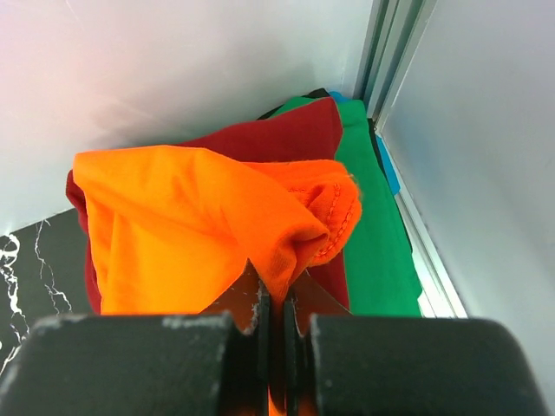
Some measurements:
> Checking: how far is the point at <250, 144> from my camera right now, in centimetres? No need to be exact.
25 centimetres
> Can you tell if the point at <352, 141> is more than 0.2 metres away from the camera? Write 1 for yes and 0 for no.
1
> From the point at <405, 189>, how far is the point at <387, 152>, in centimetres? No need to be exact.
5 centimetres
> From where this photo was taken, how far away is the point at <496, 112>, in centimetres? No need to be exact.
20 centimetres
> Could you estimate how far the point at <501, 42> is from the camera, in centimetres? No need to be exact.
18 centimetres
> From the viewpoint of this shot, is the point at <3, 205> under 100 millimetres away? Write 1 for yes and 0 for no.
0
